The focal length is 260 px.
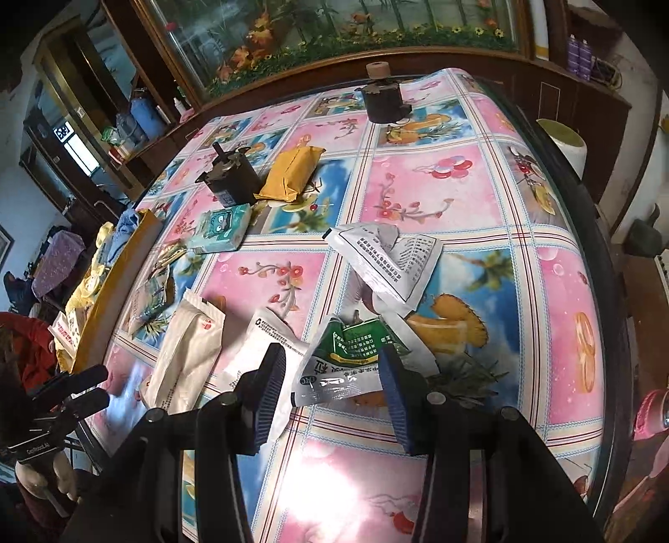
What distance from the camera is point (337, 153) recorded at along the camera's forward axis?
0.996 ft

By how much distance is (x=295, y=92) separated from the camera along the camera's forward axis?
1.03 m

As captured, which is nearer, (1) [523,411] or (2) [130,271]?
(1) [523,411]

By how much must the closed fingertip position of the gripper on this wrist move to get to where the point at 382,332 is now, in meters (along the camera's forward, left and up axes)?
(0.024, -0.030, 0.006)

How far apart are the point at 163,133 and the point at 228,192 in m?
1.58

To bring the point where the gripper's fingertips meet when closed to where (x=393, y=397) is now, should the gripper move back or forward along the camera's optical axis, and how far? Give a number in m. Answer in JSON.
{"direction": "back", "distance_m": 0.044}

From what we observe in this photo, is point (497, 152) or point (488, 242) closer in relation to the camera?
point (488, 242)

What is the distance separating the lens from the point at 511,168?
186 millimetres

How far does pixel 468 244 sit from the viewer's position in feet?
0.58

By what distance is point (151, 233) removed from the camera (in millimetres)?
334

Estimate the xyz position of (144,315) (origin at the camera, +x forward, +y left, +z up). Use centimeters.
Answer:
(23.8, 21.6, -3.7)

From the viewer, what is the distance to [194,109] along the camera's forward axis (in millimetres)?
1145

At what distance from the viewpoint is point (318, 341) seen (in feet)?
0.49

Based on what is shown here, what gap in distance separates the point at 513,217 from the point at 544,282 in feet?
0.20

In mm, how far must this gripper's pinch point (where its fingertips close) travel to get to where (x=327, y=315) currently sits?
61

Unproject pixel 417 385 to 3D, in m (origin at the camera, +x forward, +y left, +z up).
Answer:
(0.085, -0.031, -0.037)

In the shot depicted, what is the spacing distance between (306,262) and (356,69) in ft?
3.84

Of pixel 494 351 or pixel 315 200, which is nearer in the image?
pixel 494 351

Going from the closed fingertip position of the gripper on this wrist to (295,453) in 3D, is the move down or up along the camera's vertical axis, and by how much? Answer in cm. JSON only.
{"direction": "down", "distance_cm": 7.4}

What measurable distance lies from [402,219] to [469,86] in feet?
1.10

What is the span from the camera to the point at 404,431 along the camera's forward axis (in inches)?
2.65

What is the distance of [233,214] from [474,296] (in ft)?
0.80

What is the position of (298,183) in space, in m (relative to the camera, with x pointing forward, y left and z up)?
(0.264, 0.035, 0.108)

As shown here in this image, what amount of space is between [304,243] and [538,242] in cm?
20.1

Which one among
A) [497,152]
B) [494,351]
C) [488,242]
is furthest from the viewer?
[497,152]

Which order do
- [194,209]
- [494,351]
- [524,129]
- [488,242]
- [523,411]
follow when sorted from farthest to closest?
1. [194,209]
2. [524,129]
3. [488,242]
4. [494,351]
5. [523,411]

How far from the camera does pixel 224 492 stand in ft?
0.13
